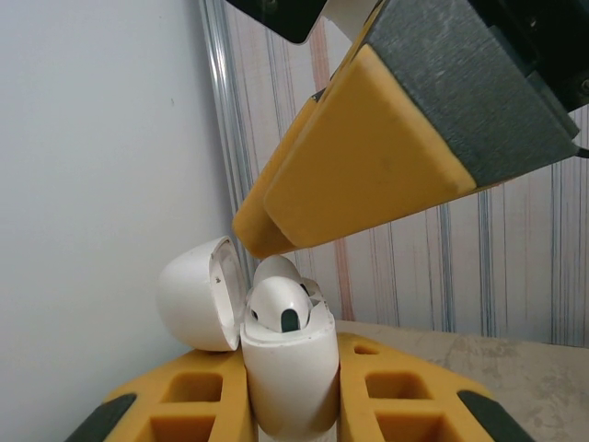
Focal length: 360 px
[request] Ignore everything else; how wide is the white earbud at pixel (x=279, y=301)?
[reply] 1.3 cm.
